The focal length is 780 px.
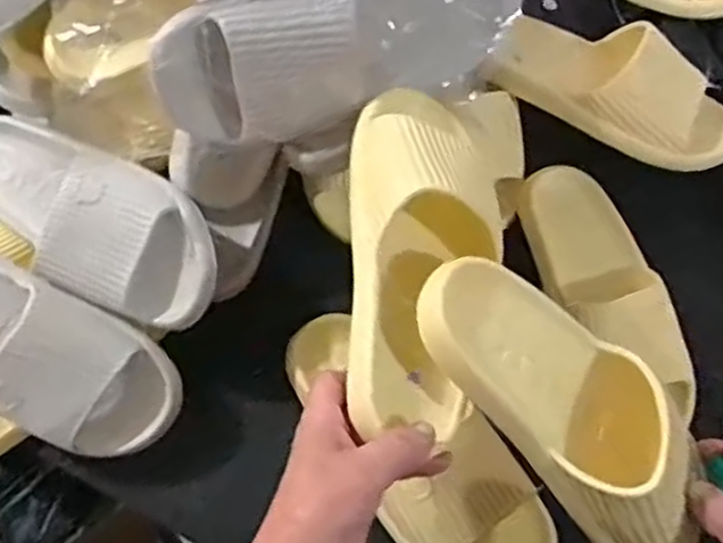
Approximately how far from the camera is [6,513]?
3.506ft

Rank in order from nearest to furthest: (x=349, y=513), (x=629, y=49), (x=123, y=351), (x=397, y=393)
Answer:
(x=349, y=513) < (x=397, y=393) < (x=123, y=351) < (x=629, y=49)

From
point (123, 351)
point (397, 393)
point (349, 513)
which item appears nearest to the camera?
point (349, 513)

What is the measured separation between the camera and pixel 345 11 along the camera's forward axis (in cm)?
49.2

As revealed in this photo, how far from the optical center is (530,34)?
28.31 inches

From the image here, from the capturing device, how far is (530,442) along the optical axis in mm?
458

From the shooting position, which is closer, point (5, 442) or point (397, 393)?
point (397, 393)

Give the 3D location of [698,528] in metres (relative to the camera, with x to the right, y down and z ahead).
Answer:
(0.184, 0.139, 0.454)

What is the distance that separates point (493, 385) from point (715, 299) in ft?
1.635

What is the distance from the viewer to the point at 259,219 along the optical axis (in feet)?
2.228

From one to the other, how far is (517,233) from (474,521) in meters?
0.259

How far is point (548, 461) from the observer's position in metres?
0.461

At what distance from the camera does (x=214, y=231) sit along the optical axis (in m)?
0.676

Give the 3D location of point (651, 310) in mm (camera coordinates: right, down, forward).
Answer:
(232, 29, 645)

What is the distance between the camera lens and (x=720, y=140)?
0.690m

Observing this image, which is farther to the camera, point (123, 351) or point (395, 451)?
point (123, 351)

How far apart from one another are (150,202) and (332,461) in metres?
0.264

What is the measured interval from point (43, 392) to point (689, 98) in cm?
59.2

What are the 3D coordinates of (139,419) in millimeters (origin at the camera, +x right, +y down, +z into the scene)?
(-171, 111, 596)

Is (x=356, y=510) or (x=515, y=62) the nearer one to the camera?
(x=356, y=510)

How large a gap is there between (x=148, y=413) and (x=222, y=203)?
17.2cm

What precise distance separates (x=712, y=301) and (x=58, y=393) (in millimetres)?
655

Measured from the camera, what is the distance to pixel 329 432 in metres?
0.442
